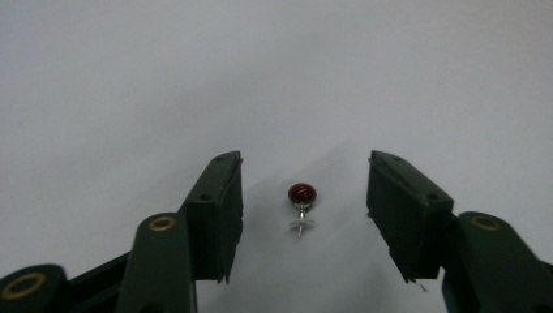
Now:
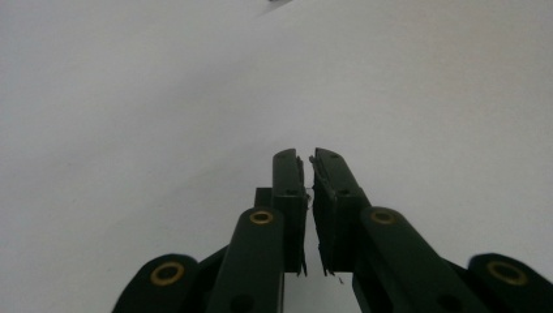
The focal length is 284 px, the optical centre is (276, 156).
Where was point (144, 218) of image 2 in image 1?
[247, 136]
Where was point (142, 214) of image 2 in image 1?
[245, 133]
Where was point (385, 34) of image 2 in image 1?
out of view
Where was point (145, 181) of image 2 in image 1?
[246, 104]
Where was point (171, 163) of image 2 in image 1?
[270, 89]
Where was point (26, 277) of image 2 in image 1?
[142, 181]
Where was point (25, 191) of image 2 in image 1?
[135, 109]
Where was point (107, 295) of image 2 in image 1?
hidden
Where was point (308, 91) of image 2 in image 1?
[401, 29]
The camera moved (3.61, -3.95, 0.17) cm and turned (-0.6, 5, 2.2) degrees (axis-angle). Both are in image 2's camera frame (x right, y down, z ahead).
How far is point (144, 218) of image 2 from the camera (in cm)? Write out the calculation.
Same point in image 1: (247, 136)
Lens distortion: small
Corrected for the turn = (247, 136) rotated by (0.6, -5, -2.2) degrees = (221, 134)
Shift in y = 134 - 218 = -84 px
Pixels from centre = 134 - 156 = -22 px
Depth = (focal length * move down - pixels from centre * move ahead) / shift = (284 * (-3.95) - (-22) * 0.17) / (-84) = (-1121.8 - (-3.74)) / (-84) = -1118.06 / (-84) = 13.3 cm
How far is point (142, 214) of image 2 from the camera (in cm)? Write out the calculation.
Same point in image 1: (245, 133)
Lens distortion: small
Corrected for the turn = (245, 133) rotated by (0.6, -5, -2.2) degrees = (219, 131)
Shift in y = 131 - 214 = -83 px
Pixels from centre = 131 - 156 = -25 px
Depth = (focal length * move down - pixels from centre * move ahead) / shift = (284 * (-3.95) - (-25) * 0.17) / (-83) = (-1121.8 - (-4.25)) / (-83) = -1117.55 / (-83) = 13.5 cm
